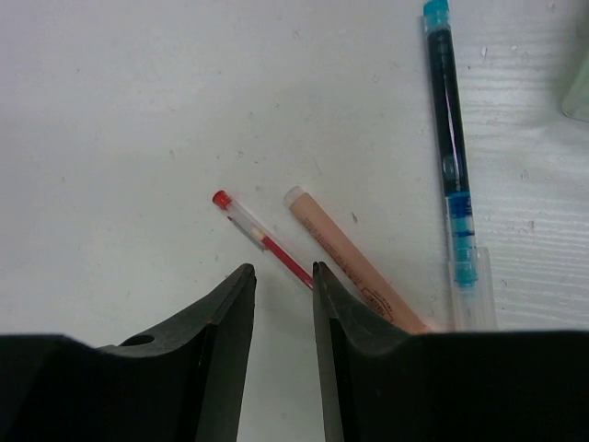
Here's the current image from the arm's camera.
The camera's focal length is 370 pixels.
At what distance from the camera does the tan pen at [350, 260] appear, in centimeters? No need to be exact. 16 cm.
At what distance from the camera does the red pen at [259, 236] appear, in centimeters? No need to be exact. 18 cm.
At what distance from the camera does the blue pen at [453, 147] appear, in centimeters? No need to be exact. 14 cm.
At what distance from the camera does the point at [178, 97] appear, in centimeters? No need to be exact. 19 cm.
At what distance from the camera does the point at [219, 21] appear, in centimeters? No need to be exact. 18 cm.
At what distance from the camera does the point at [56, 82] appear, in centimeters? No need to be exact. 23 cm.
